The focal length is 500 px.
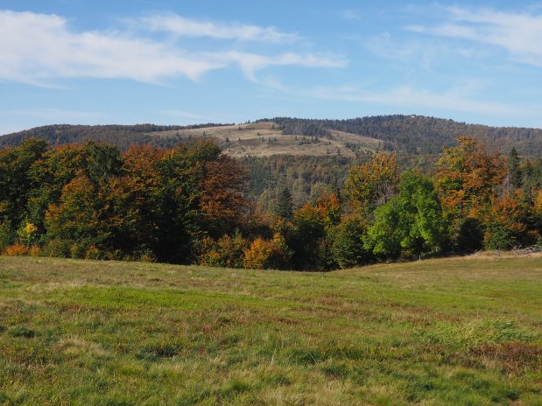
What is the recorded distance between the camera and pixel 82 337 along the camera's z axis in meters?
12.0

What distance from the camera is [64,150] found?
7242cm

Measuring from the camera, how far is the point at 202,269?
35.5 meters

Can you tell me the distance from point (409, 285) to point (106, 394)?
91.7 ft

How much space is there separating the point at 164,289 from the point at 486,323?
44.6ft

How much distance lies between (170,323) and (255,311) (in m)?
4.26

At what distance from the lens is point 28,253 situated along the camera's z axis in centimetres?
5582

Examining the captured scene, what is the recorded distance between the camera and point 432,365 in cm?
1187

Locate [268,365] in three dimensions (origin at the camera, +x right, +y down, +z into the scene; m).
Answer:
(-0.06, 3.51, 10.65)

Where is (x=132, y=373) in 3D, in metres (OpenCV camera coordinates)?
(-2.66, 3.28, 9.47)

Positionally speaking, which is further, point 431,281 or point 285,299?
point 431,281

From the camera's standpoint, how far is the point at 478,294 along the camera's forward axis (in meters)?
30.7

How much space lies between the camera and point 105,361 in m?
10.00

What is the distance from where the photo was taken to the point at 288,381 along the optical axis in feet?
32.2

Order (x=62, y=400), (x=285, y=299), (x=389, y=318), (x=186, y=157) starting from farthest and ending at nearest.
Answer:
(x=186, y=157)
(x=285, y=299)
(x=389, y=318)
(x=62, y=400)

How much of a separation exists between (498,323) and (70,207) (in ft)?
172

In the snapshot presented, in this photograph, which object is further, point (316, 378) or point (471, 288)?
point (471, 288)

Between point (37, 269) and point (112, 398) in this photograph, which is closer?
point (112, 398)

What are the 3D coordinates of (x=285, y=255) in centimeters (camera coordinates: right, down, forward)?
(218, 785, 7301)

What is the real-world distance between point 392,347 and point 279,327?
136 inches

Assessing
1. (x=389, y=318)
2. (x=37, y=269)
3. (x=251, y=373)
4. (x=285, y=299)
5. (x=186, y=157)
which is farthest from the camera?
(x=186, y=157)

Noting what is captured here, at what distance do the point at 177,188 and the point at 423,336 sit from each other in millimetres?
56699

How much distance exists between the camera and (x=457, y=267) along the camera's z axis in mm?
63585
